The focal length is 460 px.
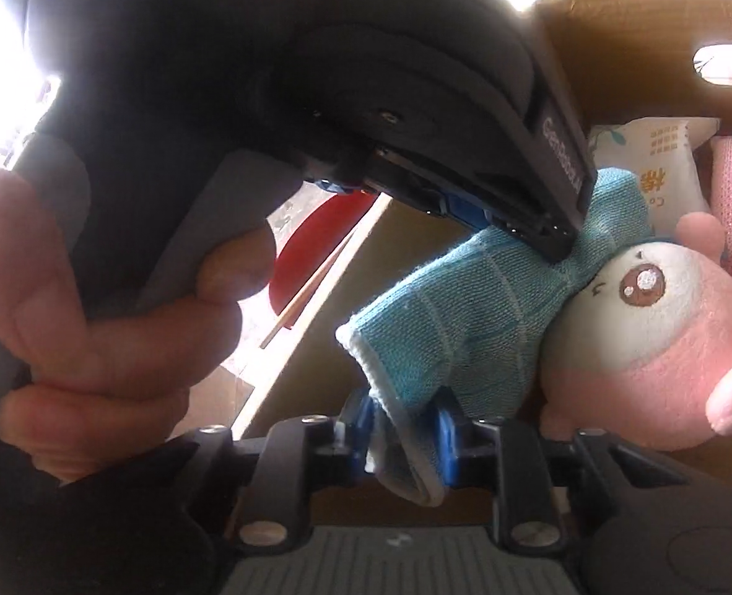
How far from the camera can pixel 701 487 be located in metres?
0.056

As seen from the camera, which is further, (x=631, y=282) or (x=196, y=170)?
(x=631, y=282)

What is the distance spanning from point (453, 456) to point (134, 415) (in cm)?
6.5

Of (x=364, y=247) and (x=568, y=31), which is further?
(x=568, y=31)

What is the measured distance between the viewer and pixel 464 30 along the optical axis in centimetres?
5.4

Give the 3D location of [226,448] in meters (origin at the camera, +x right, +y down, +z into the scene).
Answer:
(-0.028, 0.030, 0.085)

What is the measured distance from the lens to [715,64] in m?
0.208

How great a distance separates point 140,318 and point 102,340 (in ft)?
0.034

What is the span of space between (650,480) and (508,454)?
0.027 meters

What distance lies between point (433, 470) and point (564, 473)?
0.046m

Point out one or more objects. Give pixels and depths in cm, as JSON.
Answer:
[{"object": "blue woven cloth", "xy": [454, 309], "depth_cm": 12.9}, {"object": "open cardboard box", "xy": [628, 66], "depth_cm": 24.3}, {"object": "pink-and-white plush toy", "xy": [660, 344], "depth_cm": 13.0}]

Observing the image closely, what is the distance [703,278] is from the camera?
129 millimetres

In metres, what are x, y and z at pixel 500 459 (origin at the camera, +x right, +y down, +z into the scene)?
(0.024, 0.029, 0.078)

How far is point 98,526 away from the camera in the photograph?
5.4 cm

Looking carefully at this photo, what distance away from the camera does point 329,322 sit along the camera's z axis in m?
0.191

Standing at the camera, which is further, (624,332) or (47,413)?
(624,332)

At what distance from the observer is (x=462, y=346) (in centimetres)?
13.2

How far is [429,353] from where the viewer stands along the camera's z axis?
0.126 meters
